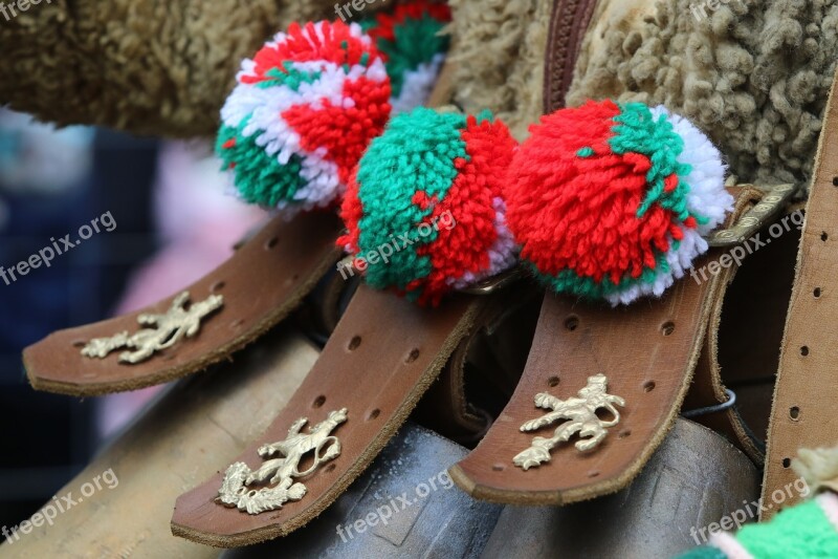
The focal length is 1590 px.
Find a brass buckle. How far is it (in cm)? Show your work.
Position in the image: (754, 217)
Edge pixels: (715, 246), (794, 186)
Apparent size = √((794 - 715)² + (246 - 186)²) = 99 px
True size ≈ 3.2 cm
Distance = focal length · true size / apparent size = 1590 · 3.2 / 99 = 51.4 cm
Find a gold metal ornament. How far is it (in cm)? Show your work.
Position in the image: (157, 330)
Edge pixels: (87, 357), (223, 301)
Apparent size = √((223 - 87)² + (357 - 301)²) = 147 px
True size ≈ 5.8 cm
Distance = focal length · true size / apparent size = 1590 · 5.8 / 147 = 62.7 cm
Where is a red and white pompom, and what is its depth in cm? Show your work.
Position in the image: (614, 199)
Edge pixels: (509, 220), (723, 178)
Apparent size = √((723 - 509)² + (220 - 178)²) = 218 px
True size ≈ 6.9 cm
Distance = focal length · true size / apparent size = 1590 · 6.9 / 218 = 50.3 cm
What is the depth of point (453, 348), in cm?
54.2
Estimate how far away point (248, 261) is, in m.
0.641
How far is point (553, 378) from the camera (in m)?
0.515
